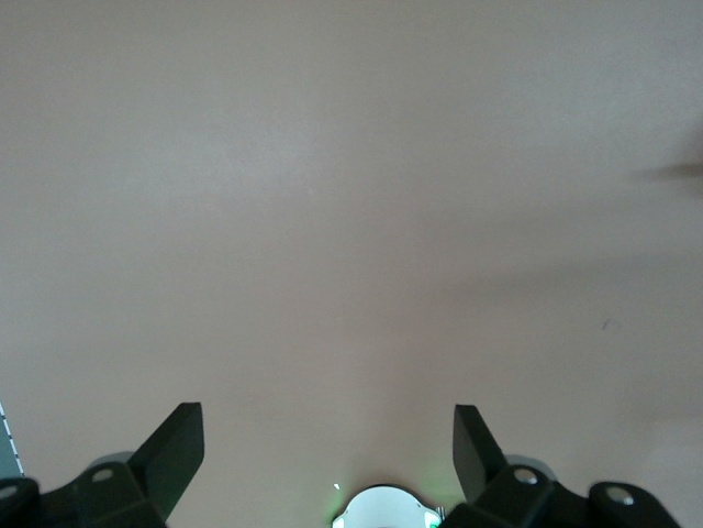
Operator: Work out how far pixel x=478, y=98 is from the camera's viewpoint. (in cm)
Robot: Roughly 59.7cm from the viewpoint.
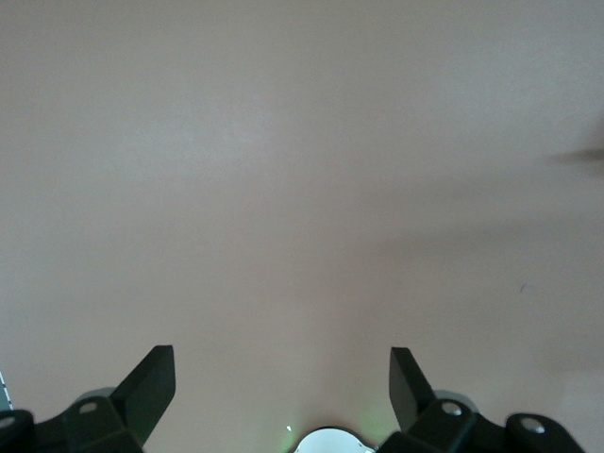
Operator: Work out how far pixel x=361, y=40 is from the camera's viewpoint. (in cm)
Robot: Roughly 57.8cm from the viewpoint.
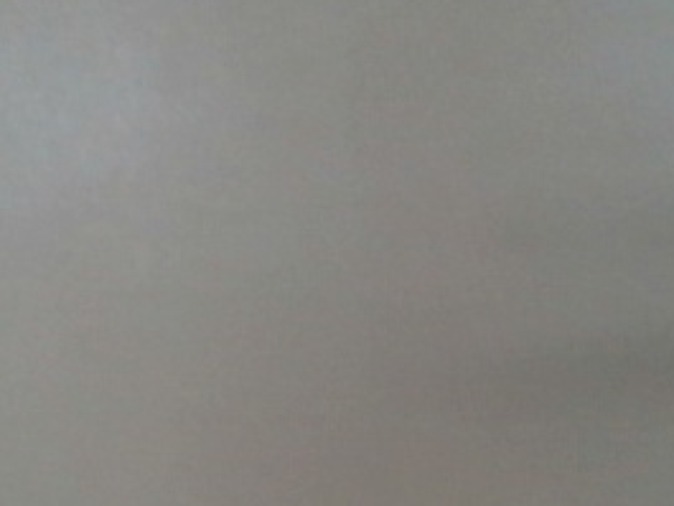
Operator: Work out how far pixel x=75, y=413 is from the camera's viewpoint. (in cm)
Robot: Roughly 65.3cm from the viewpoint.
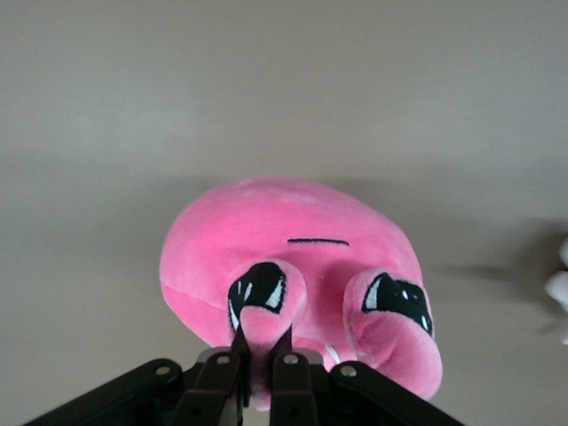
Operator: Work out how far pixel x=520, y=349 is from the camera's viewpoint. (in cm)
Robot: Roughly 47.9cm from the viewpoint.
